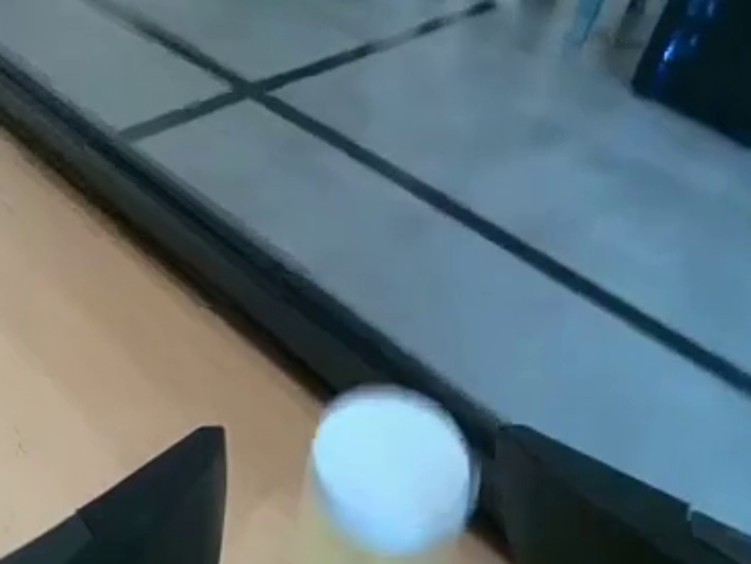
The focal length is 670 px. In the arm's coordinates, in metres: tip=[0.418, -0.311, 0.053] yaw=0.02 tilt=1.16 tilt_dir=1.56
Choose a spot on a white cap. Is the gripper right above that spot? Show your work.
White cap: pixel (389, 457)
Going straight down, the gripper lands at: (374, 458)
Gap right in the image ≈ 0.003 m
Gap up in the image ≈ 0.000 m
Image right, in the arm's axes = (cos(yaw), sin(yaw)) = (cos(0.02), sin(0.02)) = (1.000, 0.020)
Image up, in the arm's axes = (-sin(yaw), cos(yaw)) = (-0.020, 1.000)
Move = gap right × image right + gap up × image up = 0.003 × (1.000, 0.020) + 0.000 × (-0.020, 1.000) = (0.003, 0.000) m
Goal = tip + move = (0.418, -0.311) + (0.003, 0.000) = (0.421, -0.311) m
Length of the move = √(0.003² + 0.000²) = 0.003 m
Lined up (within 0.02 m)? 0.003 < 0.02, so yes
